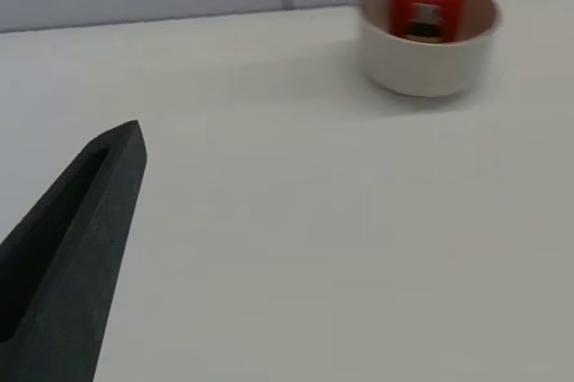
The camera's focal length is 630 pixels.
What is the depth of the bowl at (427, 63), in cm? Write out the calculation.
Real size: about 10.0 cm
Edges: (358, 37), (492, 45)
Size in pixels = sqrt((492 - 358)^2 + (45 - 37)^2) = 134 px
Distance = focal length * real size / size in pixels = 630 * 10.0 / 134 = 47.0 cm
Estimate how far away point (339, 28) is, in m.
0.574
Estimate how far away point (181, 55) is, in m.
0.548
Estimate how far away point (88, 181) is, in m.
0.102
